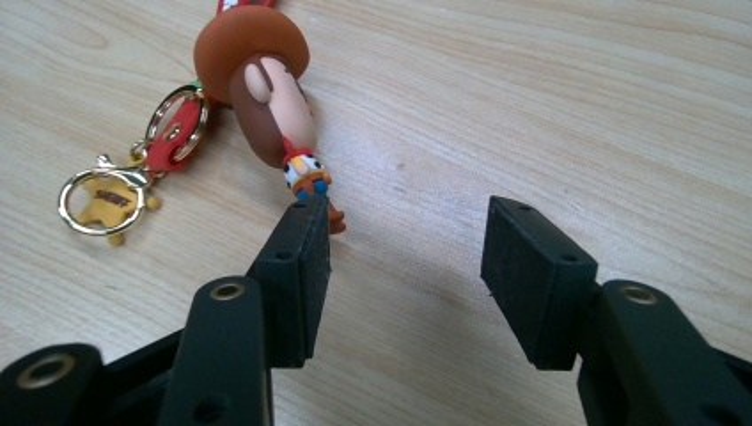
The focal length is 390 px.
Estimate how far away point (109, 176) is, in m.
0.130
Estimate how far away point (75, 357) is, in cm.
5.2
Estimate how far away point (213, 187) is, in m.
0.135
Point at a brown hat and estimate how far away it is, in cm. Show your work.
Pixel: (249, 31)
Endpoints: (197, 69), (298, 30)
Size in the image = sqrt((298 - 197)^2 + (69 - 30)^2) = 108 px
Actual size: about 3.5 cm
Distance from the camera = focal length * actual size / size in the image = 390 * 3.5 / 108 = 12.6 cm
